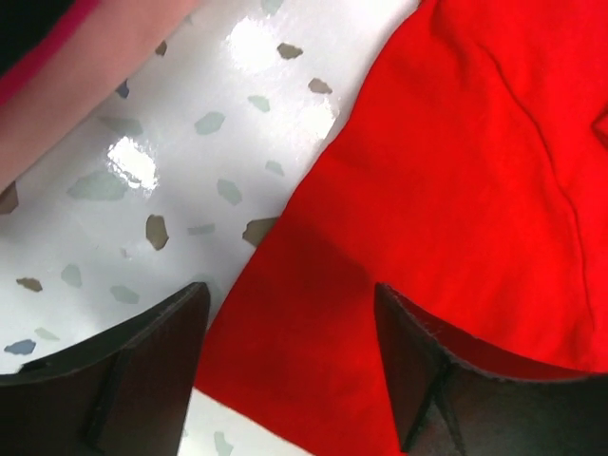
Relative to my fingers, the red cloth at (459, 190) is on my right.
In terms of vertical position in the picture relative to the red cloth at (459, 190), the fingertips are further down.
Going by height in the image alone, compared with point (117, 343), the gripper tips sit higher.
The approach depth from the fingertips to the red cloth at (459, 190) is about 1.4 inches.
